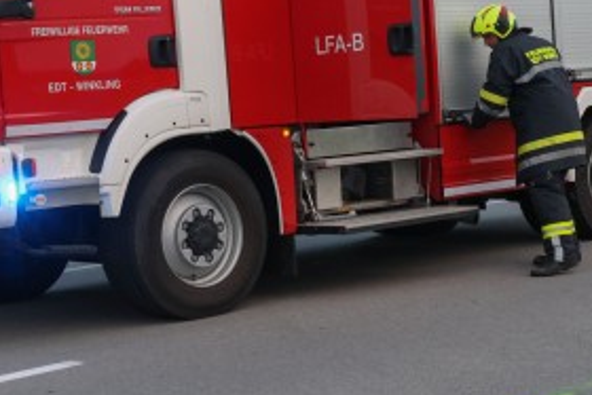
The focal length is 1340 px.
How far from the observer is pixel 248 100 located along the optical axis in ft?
26.8

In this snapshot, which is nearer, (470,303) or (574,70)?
(470,303)

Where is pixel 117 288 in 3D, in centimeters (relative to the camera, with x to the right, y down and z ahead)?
(-103, 53, 778)

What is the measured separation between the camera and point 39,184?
7270mm

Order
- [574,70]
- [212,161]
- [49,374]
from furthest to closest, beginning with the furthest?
[574,70], [212,161], [49,374]

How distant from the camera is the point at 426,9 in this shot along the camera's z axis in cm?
866

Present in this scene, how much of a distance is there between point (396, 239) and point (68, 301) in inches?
132

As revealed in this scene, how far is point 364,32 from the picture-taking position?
8.56m

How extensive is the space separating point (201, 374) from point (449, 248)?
4.51 meters

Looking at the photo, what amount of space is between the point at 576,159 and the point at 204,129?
264 cm

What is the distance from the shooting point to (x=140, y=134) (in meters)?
7.54

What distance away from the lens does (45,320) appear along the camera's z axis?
833cm

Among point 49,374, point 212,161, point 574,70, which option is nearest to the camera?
point 49,374

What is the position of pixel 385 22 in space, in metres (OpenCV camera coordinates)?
(0.58, -1.13, 8.60)

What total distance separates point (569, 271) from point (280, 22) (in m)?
2.56

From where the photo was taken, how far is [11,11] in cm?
717

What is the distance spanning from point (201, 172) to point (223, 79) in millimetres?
598

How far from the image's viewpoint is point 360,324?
24.9ft

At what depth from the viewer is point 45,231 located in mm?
7828

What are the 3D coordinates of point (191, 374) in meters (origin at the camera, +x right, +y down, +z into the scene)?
(-0.50, 0.86, 6.50)

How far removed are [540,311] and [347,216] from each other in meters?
1.57

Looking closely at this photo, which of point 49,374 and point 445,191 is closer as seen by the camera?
point 49,374

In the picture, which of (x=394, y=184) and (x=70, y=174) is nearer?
(x=70, y=174)
